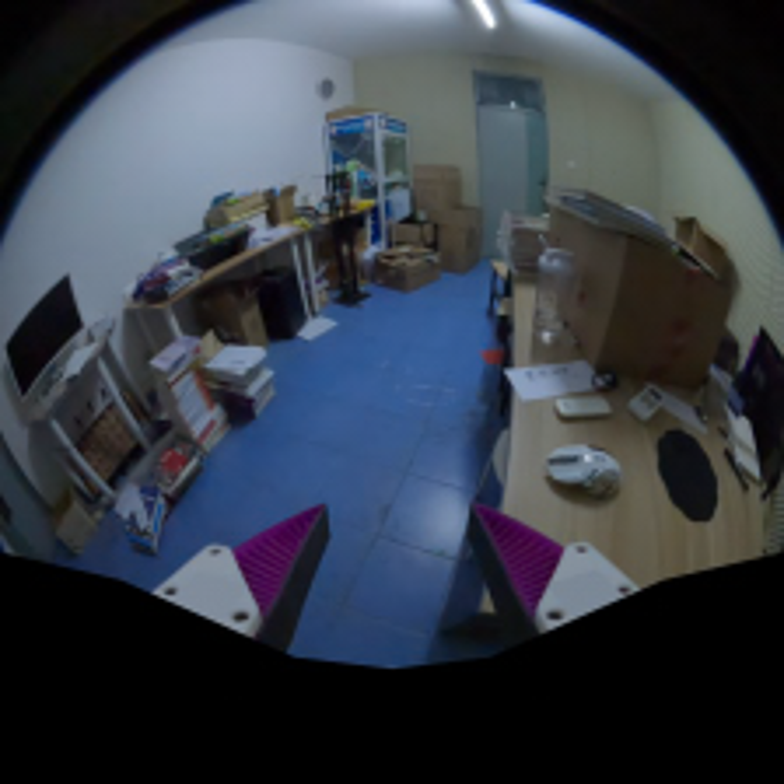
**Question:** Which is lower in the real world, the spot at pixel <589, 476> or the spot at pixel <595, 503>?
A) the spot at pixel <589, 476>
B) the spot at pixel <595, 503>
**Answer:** B

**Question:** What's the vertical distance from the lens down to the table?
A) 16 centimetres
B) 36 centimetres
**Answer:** B

